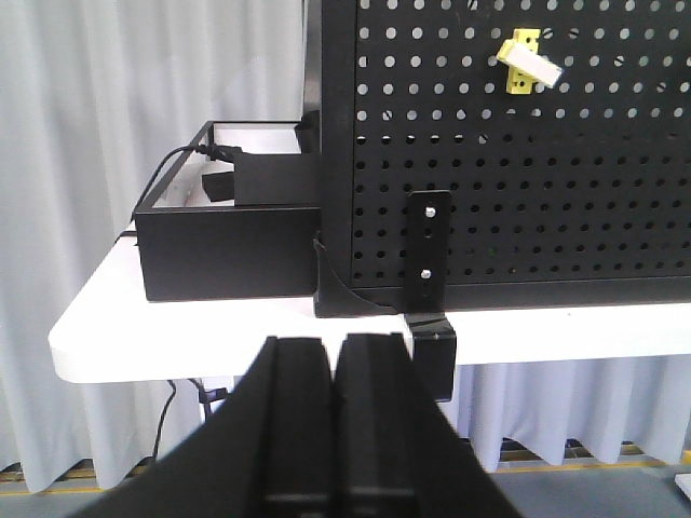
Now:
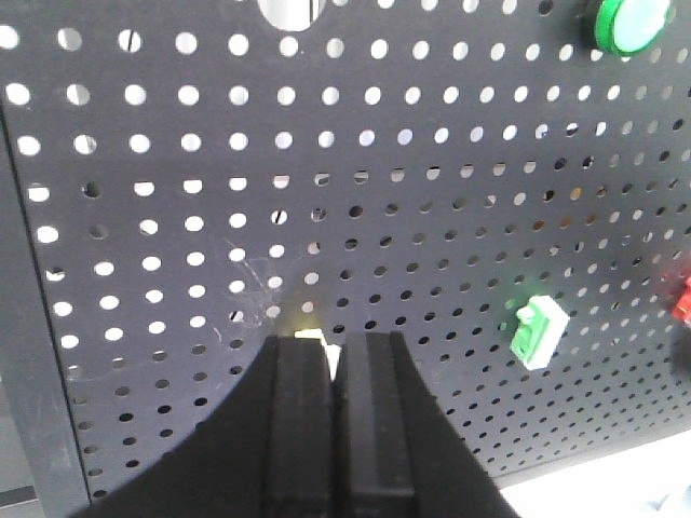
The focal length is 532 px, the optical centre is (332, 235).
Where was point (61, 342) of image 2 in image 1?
[360, 3]
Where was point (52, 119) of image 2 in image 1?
out of view
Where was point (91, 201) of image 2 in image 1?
out of view
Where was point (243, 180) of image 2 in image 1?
out of view
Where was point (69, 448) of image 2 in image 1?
[349, 106]
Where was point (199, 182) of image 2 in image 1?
out of view
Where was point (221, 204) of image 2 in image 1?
out of view
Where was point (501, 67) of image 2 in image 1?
out of view
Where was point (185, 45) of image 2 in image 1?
out of view
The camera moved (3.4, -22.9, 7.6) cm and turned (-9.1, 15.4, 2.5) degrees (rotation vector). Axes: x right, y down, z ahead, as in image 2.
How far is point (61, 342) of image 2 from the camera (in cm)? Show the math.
In image 1: (360, 3)
Lens distortion: small
Without the rotation = (360, 3) rotated by (9.1, -15.4, -2.5) degrees = (197, -112)
Parallax in y = -112 - 342 = -454 px
Pixels from centre = -112 - 235 = -347 px
Depth = (focal length · move down - pixels from centre · move ahead) / parallax = (532 · (-22.9) - (-347) · 7.6) / (-454) = (-12182.8 - (-2637.2)) / (-454) = -9545.6 / (-454) = 21.0 cm
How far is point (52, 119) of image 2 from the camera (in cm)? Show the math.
In image 1: out of view, so can't triangulate
Estimated depth ≈ 17.1 cm
